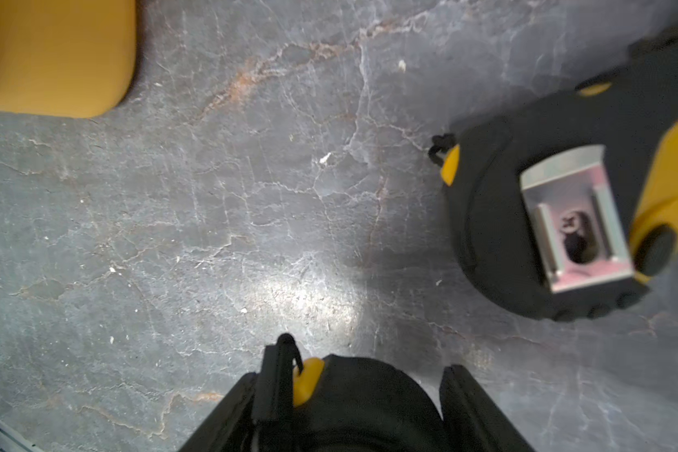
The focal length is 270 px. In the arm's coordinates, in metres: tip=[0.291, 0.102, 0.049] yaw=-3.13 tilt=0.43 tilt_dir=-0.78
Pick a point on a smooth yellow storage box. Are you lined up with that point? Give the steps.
Smooth yellow storage box: pixel (48, 52)
Spot straight below the gripper: (379, 333)
Gap right in the image ≈ -0.132 m
Gap up in the image ≈ 0.117 m
Image right, in the arm's axes = (cos(yaw), sin(yaw)) = (cos(-3.13), sin(-3.13)) = (-1.000, -0.012)
Image up, in the arm's axes = (-sin(yaw), cos(yaw)) = (0.012, -1.000)
Move = gap right × image right + gap up × image up = -0.132 × (-1.000, -0.012) + 0.117 × (0.012, -1.000) = (0.133, -0.115) m
Target = tip + move = (0.291, 0.102) + (0.133, -0.115) = (0.424, -0.013) m
Distance to move = √(0.133² + (-0.115)²) = 0.176 m
Lined up (within 0.02 m)? 0.176 ≥ 0.02, so no
